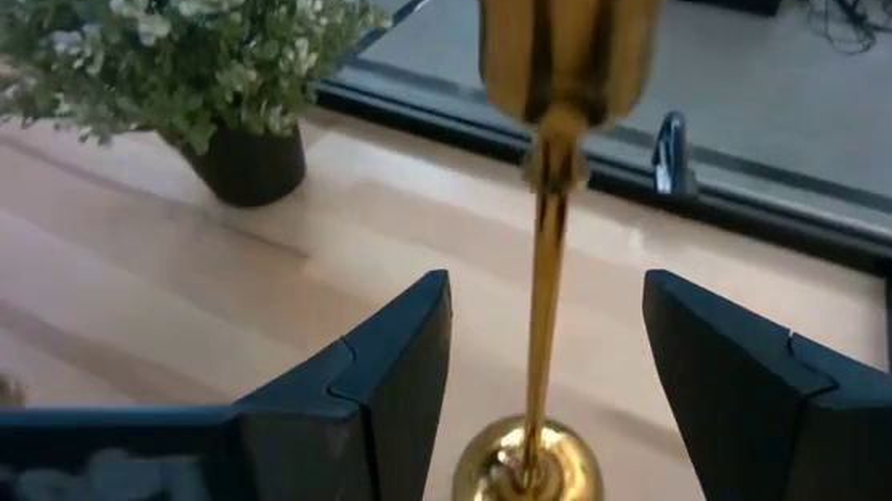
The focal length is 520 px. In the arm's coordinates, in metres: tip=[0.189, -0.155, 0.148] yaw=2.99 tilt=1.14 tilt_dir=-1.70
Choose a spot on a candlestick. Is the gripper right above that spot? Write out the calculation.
Candlestick: at (550, 271)
Going straight down, the gripper lands at: (559, 297)
Offset right in the image ≈ -0.001 m
Offset up in the image ≈ 0.002 m
Image right, in the arm's axes = (cos(yaw), sin(yaw)) = (cos(2.99), sin(2.99)) = (-0.989, 0.151)
Image up, in the arm's axes = (-sin(yaw), cos(yaw)) = (-0.151, -0.989)
Move = offset right × image right + offset up × image up = -0.001 × (-0.989, 0.151) + 0.002 × (-0.151, -0.989) = (0.001, -0.002) m
Goal = tip + move = (0.189, -0.155) + (0.001, -0.002) = (0.190, -0.157) m
Distance to move = √(0.001² + (-0.002)²) = 0.002 m
Lined up (within 0.02 m)? 0.002 < 0.02, so yes
